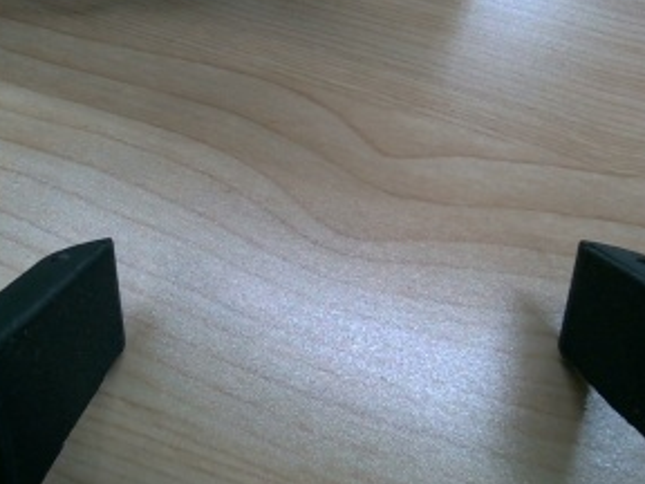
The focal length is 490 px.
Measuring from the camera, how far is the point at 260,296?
0.432ft

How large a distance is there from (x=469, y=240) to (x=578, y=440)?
5.7cm

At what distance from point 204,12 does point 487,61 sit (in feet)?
0.352

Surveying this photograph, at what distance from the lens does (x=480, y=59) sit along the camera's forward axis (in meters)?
0.179

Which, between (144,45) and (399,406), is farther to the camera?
(144,45)

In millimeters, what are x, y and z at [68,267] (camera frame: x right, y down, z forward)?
(-41, 4, 77)

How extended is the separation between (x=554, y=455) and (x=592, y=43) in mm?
150

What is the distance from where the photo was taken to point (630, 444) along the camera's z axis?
0.395 ft

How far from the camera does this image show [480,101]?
0.556ft

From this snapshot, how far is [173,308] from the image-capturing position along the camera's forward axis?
128mm

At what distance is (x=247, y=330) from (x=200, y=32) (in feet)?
0.381

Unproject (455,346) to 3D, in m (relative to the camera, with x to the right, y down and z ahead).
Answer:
(0.034, 0.027, 0.129)

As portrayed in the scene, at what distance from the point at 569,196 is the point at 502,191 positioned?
21 millimetres

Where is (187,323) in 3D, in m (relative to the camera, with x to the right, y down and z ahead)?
(-0.036, 0.021, 0.127)

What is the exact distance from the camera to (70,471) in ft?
0.359

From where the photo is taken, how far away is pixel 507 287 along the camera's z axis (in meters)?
0.138

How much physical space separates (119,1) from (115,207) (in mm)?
95

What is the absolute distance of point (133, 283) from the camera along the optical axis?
0.132 m

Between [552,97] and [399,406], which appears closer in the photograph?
[399,406]

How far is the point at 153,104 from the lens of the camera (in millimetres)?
160
